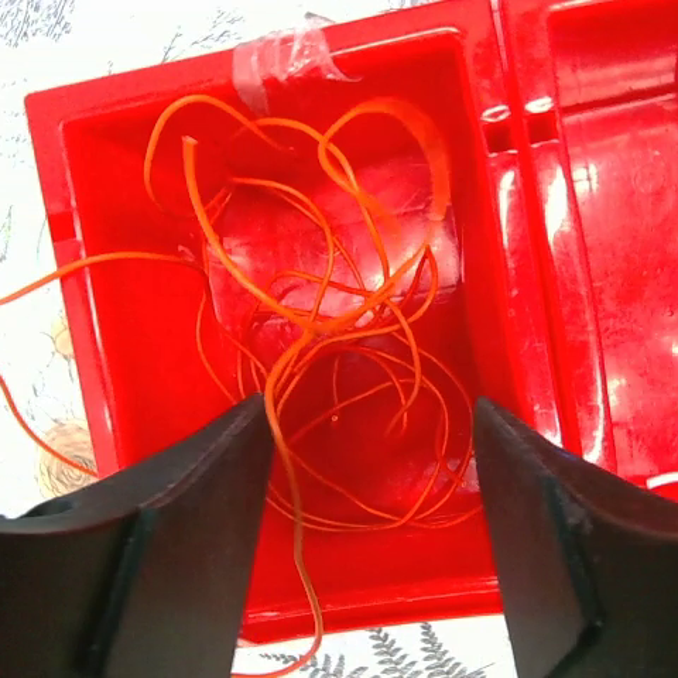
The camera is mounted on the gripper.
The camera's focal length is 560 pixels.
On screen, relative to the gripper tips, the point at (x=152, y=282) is higher.
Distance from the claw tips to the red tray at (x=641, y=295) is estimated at 117 mm.
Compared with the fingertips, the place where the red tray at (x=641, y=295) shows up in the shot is higher.
